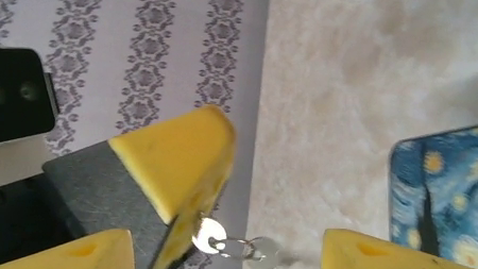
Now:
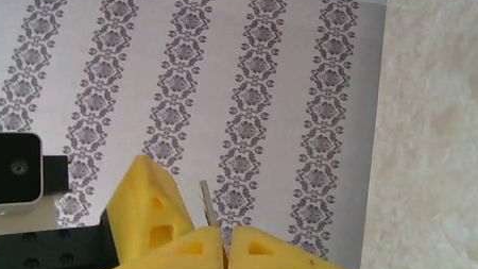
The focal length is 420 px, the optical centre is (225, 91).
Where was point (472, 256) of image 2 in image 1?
[343, 212]
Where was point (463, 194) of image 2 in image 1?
[337, 162]
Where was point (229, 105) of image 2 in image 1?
[122, 86]
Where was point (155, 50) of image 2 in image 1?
[42, 28]
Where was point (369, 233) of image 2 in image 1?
[254, 201]
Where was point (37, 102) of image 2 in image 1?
out of view
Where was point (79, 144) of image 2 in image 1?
out of view
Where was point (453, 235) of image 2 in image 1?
[328, 197]
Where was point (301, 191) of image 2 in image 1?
hidden
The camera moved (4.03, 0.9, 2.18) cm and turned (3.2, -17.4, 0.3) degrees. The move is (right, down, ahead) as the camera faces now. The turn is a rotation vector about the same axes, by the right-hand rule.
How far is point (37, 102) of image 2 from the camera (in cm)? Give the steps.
Same point in image 1: out of view, so can't triangulate
Depth by eye ≈ 73.5 cm
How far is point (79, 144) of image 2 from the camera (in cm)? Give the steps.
Same point in image 1: out of view, so can't triangulate
Depth by eye ≈ 71.8 cm
